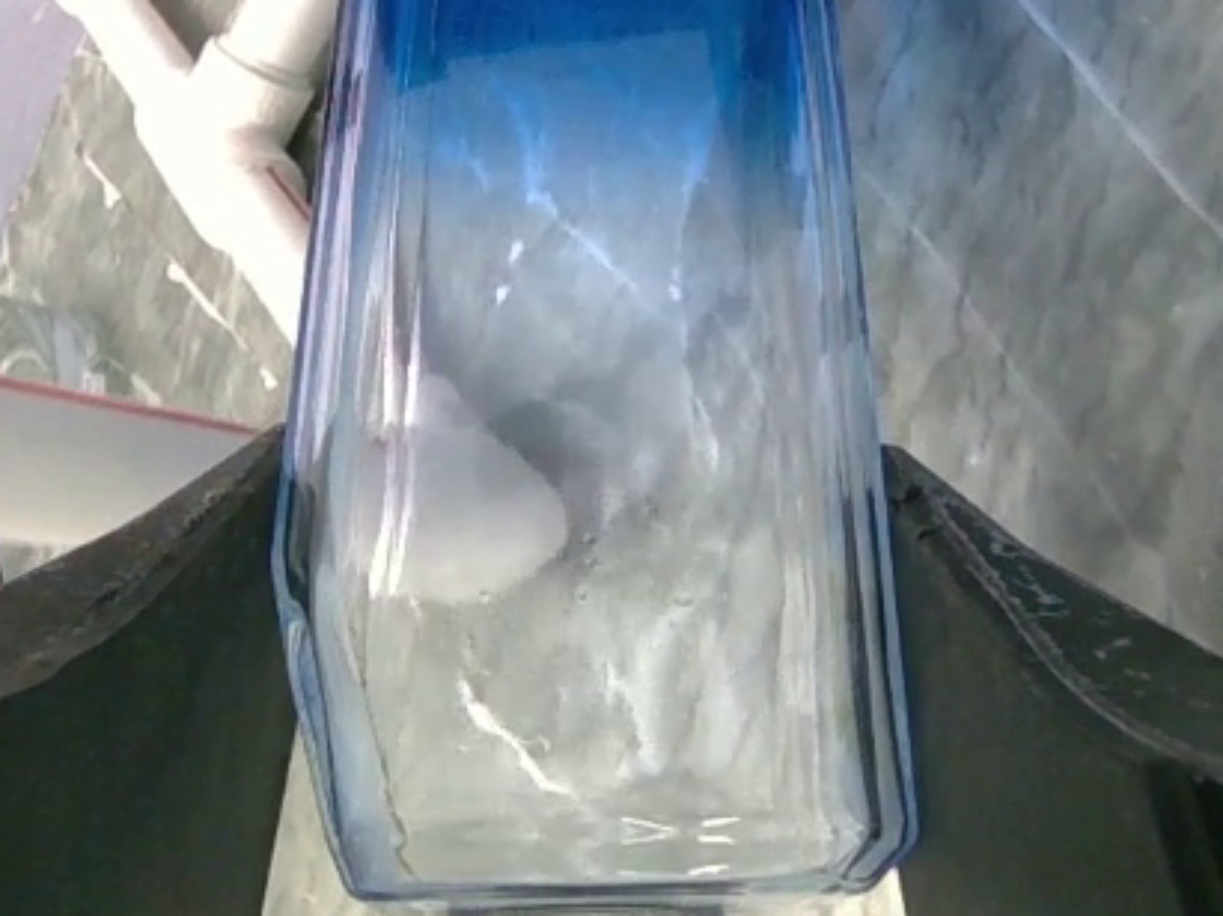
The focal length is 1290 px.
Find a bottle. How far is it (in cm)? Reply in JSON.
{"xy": [599, 691], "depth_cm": 11.7}
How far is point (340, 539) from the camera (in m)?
0.124
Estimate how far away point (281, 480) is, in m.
0.125
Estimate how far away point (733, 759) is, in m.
0.115
